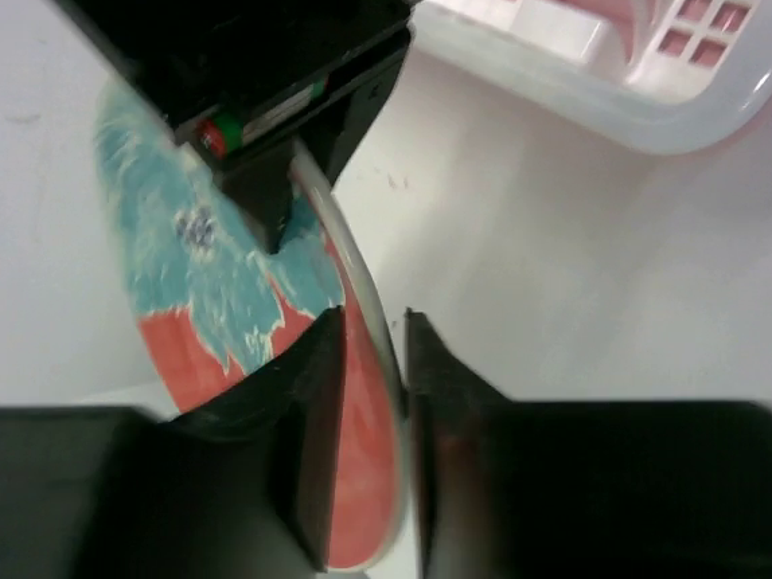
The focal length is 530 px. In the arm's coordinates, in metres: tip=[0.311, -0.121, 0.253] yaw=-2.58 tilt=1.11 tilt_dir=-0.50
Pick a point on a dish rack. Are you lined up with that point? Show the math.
Dish rack: pixel (658, 40)
Where the gripper would land, going straight down: (661, 293)
Offset right in the image: about 0.008 m
Offset up in the image: about 0.148 m
Image right, in the arm's axes = (cos(yaw), sin(yaw)) = (cos(-2.58), sin(-2.58)) = (-0.846, -0.533)
Image up, in the arm's axes = (-sin(yaw), cos(yaw)) = (0.533, -0.846)
Move = offset right * image right + offset up * image up = 0.008 * (-0.846, -0.533) + 0.148 * (0.533, -0.846) = (0.072, -0.129) m
Target = tip + move = (0.311, -0.121) + (0.072, -0.129) = (0.383, -0.250) m
Length of the move = sqrt(0.072^2 + (-0.129)^2) = 0.148 m
Lined up (within 0.02 m)? 0.148 >= 0.02, so no
